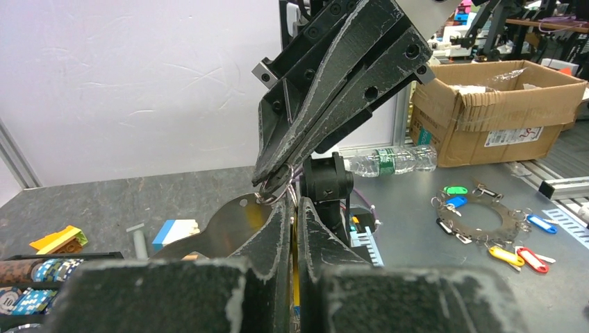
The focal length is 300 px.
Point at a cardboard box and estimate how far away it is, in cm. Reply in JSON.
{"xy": [497, 126], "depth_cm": 64.1}
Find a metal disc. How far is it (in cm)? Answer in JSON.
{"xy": [239, 218], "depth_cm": 15.1}
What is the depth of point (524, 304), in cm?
41.3
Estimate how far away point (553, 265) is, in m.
0.464
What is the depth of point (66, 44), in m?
0.660
